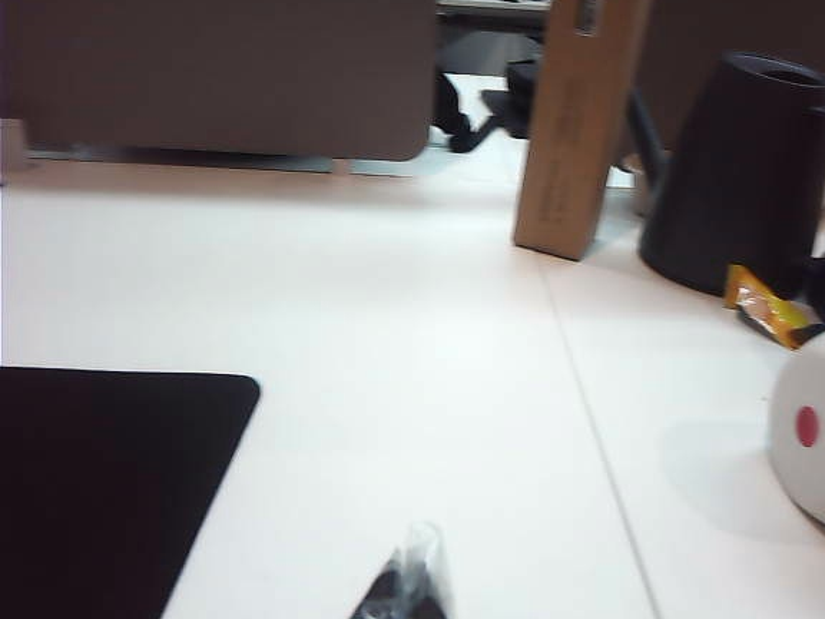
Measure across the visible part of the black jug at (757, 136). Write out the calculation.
Real size ≈ 18.4 cm
Opposite edges: (750, 54), (770, 287)
Apparent size = √((770 - 750)² + (287 - 54)²) = 234 px
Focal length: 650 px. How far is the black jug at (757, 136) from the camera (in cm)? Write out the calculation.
Depth = focal length × real size / apparent size = 650 × 18.4 / 234 = 51.1 cm
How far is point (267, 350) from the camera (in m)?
0.42
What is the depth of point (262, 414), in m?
0.37
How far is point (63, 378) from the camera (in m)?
0.38
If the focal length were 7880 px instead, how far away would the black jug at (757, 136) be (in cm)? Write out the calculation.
Depth = focal length × real size / apparent size = 7880 × 18.4 / 234 = 619.6 cm
